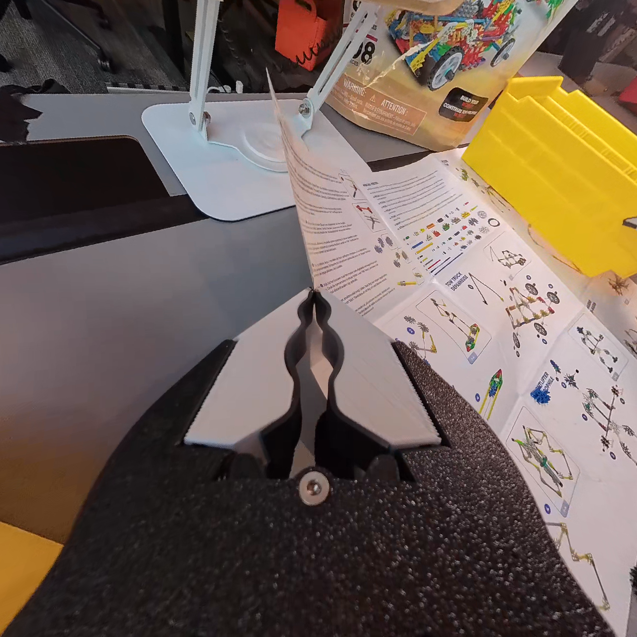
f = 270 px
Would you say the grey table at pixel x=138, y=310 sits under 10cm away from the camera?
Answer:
Nope
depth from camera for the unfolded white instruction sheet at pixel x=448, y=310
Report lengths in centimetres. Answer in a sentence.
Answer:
I'd estimate 28.2cm.
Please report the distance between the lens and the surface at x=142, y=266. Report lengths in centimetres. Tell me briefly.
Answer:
Roughly 20.6cm.
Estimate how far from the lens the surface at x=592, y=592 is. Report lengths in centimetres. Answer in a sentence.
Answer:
I'd say 20.0cm.
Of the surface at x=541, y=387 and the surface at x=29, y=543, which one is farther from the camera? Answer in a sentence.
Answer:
It's the surface at x=541, y=387.
